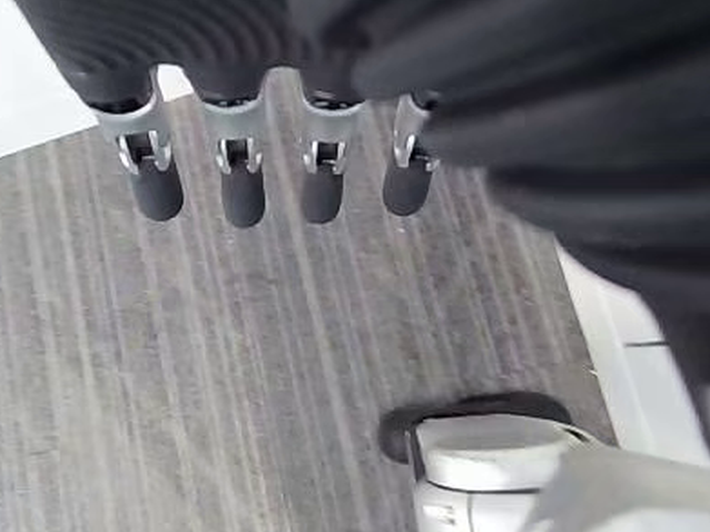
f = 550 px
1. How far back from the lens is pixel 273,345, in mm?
586 millimeters
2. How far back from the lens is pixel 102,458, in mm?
602 millimeters
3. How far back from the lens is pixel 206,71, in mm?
91 millimeters
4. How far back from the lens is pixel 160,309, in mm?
602 millimeters
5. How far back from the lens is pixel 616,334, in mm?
490 millimeters
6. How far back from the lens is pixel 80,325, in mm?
611 millimeters
